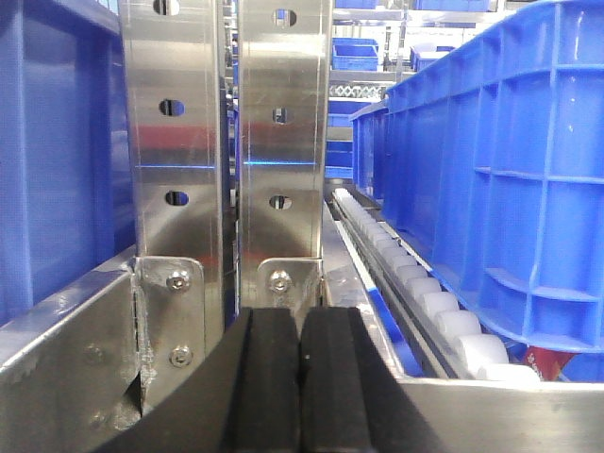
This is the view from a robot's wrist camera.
(1) Where along the depth axis is pixel (547, 47), counting from the camera?
Solution: Close to 8.7 in.
(2) distance from pixel (547, 47) to pixel (454, 333)?
Solution: Just about 6.7 in.
(3) depth of pixel (463, 244)
Solution: Maybe 11.6 in.
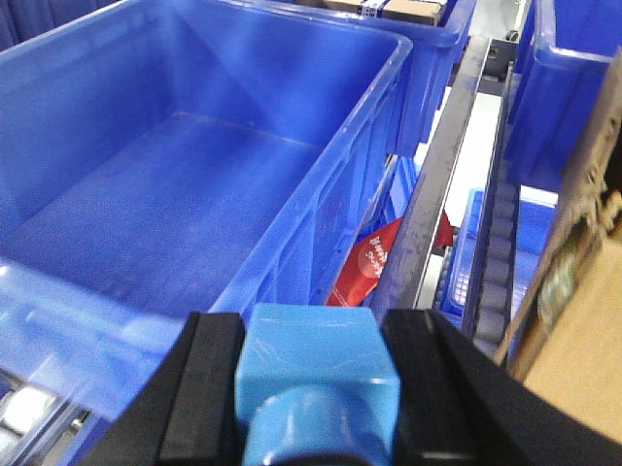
(4) Where along the depth axis is pixel (361, 341), counting from the camera?
Solution: Close to 3.8 in.
(5) distance from pixel (360, 435) to pixel (251, 394)?
Solution: Just about 0.8 in.
(6) depth of pixel (250, 307)
Solution: Maybe 9.4 in.
